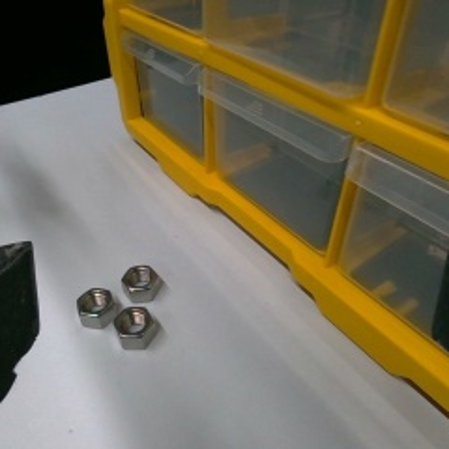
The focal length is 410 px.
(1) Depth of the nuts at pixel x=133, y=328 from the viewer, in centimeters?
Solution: 23.3
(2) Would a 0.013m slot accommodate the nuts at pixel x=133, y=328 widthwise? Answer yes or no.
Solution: No.
